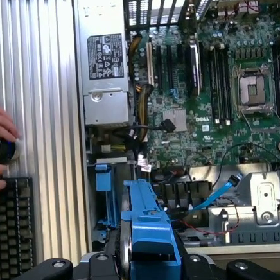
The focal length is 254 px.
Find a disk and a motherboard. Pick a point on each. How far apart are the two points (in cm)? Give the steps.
Disk: pixel (148, 226), depth ~ 10.8 cm
Motherboard: pixel (225, 95), depth ~ 49.5 cm
Difference across the image ~ 23.2 cm
Depth difference = 49.5 - 10.8 = 38.7 cm
Straight-line distance = sqrt(difference across the image**2 + depth difference**2) = sqrt(23.2**2 + 38.7**2) = 45.1 cm
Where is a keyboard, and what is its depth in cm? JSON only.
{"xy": [6, 230], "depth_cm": 51.2}
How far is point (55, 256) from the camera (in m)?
0.54
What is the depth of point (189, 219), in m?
0.42
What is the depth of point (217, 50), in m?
0.49
